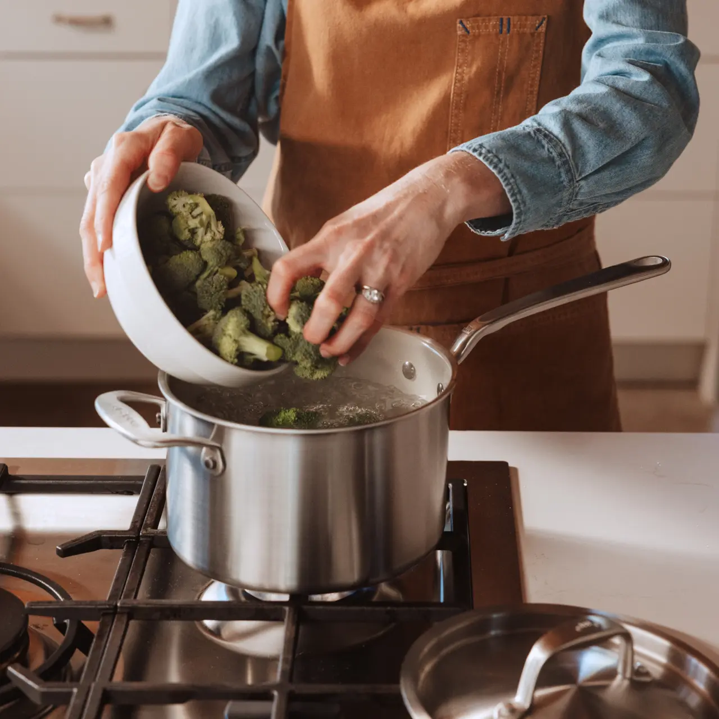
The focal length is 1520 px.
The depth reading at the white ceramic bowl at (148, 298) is 101.0 cm.
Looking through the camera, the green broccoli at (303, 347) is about 107.6 cm away.
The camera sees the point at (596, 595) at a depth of 106.9 cm.
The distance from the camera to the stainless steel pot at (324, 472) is 98.2 cm.
